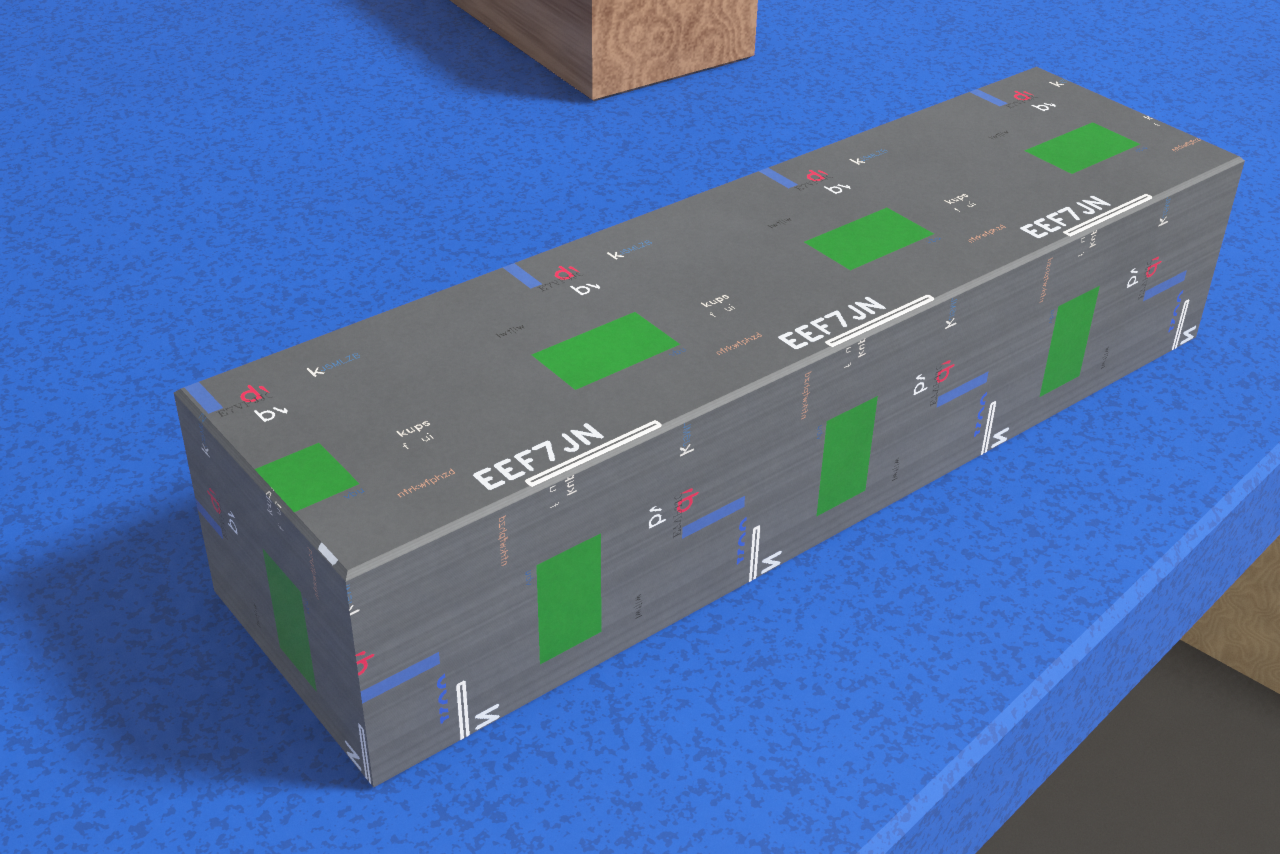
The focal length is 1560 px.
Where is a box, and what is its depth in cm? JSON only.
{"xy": [684, 401], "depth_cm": 21.6}
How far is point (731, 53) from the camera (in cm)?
39.5
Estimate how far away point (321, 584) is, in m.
0.196
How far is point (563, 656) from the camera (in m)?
0.223
